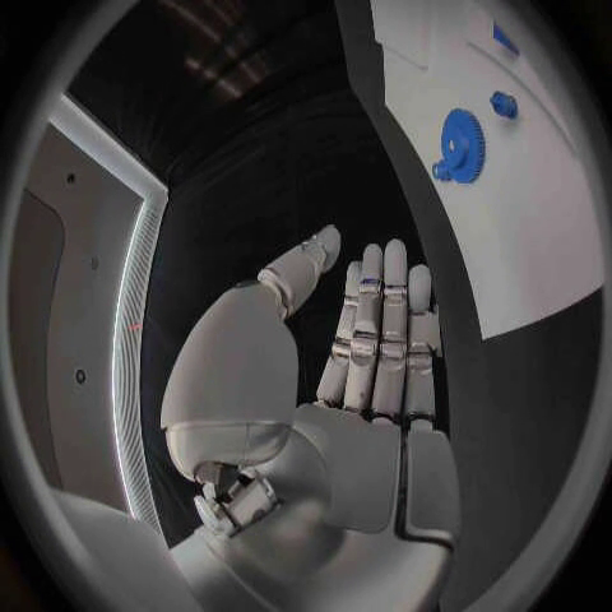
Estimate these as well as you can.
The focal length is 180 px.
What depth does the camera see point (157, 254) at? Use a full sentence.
The distance from the camera to point (157, 254) comes out to 109.3 cm.
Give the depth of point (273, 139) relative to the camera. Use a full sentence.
Looking through the camera, point (273, 139) is about 82.8 cm away.
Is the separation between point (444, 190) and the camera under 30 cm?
Yes.
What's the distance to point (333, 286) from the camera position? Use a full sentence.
Relative to the camera, point (333, 286) sits at a depth of 61.2 cm.
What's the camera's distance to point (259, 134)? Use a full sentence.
The camera is separated from point (259, 134) by 87.3 cm.
